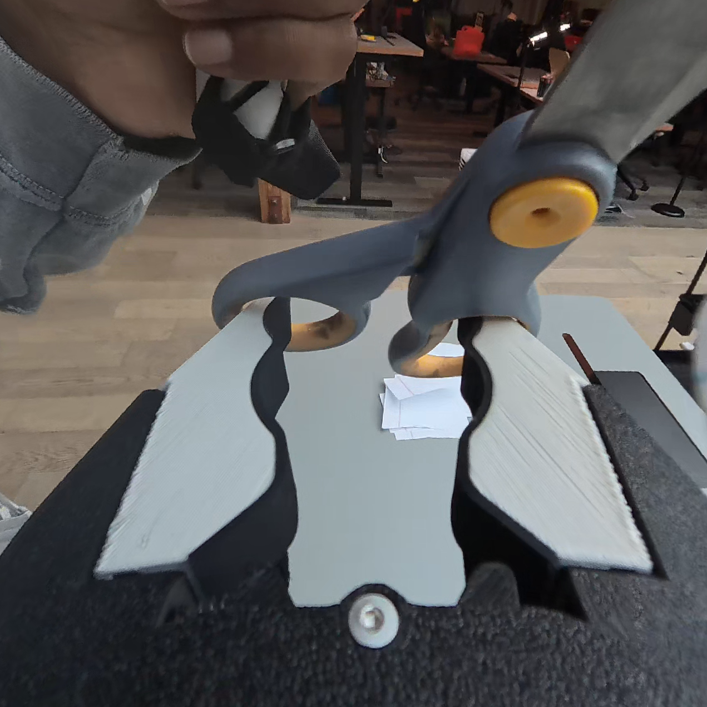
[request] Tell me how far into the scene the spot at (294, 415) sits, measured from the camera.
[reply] 73.6 cm
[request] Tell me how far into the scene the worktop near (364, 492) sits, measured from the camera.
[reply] 63.4 cm
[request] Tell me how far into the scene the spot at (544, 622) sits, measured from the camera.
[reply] 5.2 cm
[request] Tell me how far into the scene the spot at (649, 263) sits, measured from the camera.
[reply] 281.1 cm
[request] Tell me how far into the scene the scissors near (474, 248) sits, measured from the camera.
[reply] 9.1 cm
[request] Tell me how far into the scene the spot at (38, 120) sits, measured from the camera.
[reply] 14.8 cm
